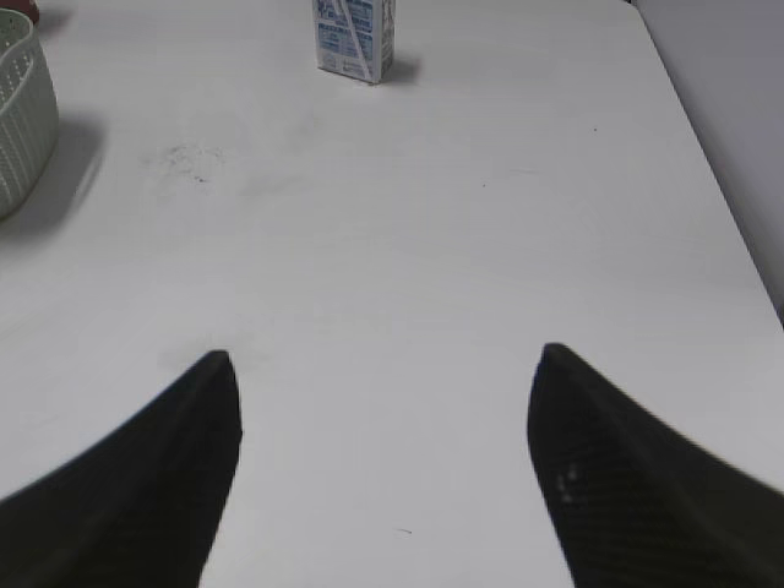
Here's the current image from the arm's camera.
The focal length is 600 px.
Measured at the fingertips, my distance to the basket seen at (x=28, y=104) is 42.1 cm.
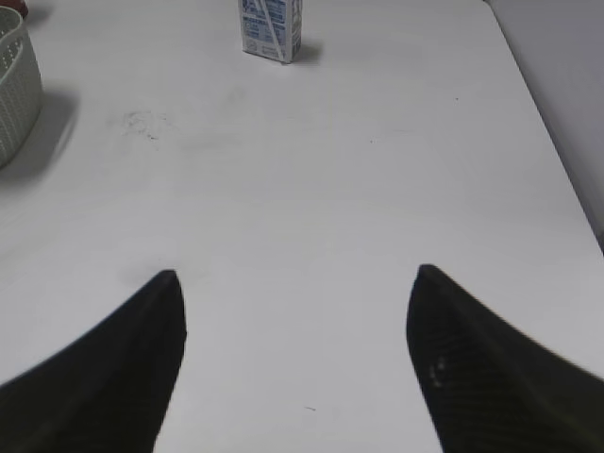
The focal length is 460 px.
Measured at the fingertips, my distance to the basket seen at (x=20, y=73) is 42.2 cm.
